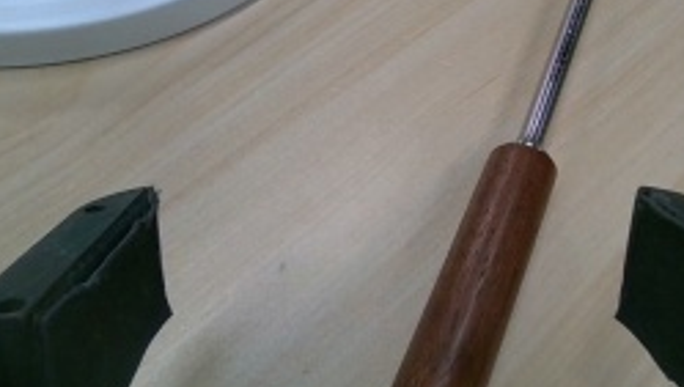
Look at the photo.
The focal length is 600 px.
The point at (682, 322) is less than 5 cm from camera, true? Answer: no
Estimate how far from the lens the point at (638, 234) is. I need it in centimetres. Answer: ~9.2 cm
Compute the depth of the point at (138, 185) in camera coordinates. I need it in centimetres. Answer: ~14.7 cm
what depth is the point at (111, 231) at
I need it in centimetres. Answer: ~7.6 cm
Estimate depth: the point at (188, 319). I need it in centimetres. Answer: ~13.3 cm
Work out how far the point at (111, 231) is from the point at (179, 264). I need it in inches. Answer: ~2.5 in
